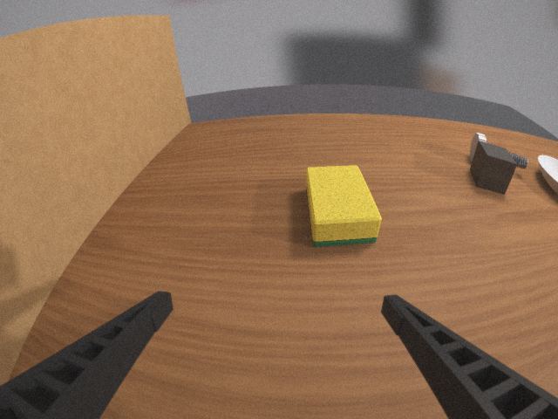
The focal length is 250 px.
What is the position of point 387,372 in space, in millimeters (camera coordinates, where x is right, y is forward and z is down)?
(69, 125, 103)

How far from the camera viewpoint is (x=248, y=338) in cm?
15.6

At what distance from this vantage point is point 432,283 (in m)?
0.17

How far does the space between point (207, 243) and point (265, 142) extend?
0.22 meters

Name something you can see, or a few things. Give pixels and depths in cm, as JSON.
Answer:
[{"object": "cube", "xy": [492, 168], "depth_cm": 23.6}, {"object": "sponge", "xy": [340, 207], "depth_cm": 20.9}]

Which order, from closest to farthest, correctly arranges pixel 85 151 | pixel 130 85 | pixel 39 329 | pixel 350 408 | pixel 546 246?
pixel 350 408 → pixel 39 329 → pixel 546 246 → pixel 85 151 → pixel 130 85

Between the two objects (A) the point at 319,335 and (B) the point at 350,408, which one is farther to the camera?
(A) the point at 319,335

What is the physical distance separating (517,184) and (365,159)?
25.5cm

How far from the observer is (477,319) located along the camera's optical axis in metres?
0.14

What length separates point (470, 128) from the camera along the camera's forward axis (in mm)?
424

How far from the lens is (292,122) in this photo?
0.46m

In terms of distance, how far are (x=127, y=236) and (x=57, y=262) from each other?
0.10 m

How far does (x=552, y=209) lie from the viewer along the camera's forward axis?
20.8cm

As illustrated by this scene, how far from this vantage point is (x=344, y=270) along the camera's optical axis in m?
0.19

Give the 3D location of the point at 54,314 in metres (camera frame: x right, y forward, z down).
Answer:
(-0.223, 0.163, 0.104)

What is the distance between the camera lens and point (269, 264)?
0.674 feet

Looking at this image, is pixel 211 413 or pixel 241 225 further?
pixel 241 225

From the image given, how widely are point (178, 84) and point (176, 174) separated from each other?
0.849ft
